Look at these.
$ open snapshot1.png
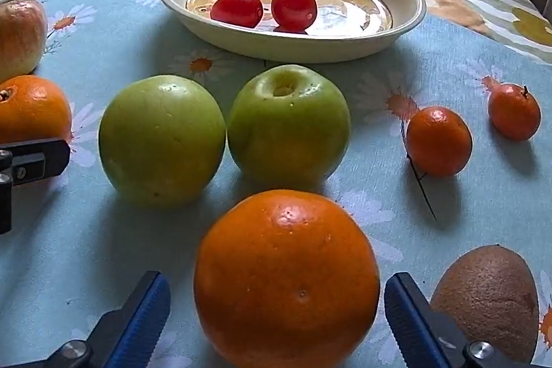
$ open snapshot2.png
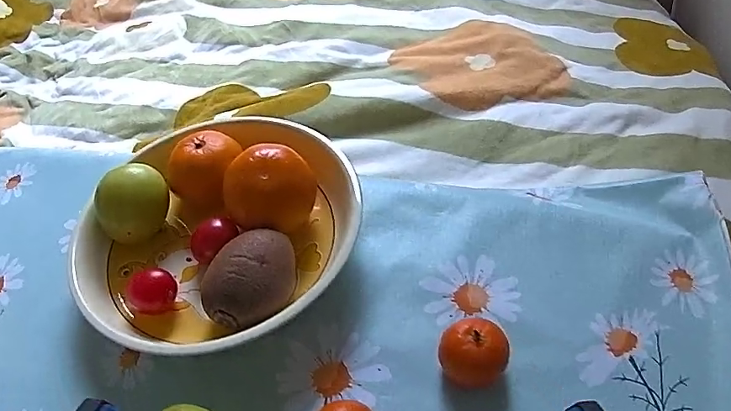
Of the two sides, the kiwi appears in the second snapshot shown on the left.
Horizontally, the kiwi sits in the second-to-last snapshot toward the right.
